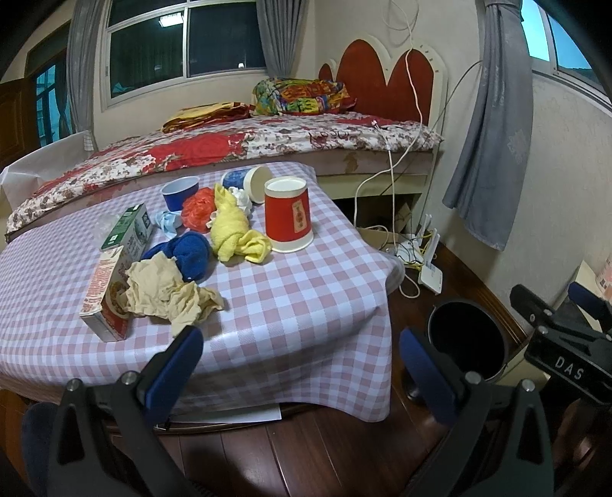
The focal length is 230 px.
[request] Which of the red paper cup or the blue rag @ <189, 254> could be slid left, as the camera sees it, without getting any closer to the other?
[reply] The blue rag.
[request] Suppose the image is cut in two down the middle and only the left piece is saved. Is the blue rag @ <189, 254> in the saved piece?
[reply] Yes.
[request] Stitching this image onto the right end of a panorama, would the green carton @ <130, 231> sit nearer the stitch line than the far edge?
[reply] Yes.
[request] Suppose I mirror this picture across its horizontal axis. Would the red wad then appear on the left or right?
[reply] Left.
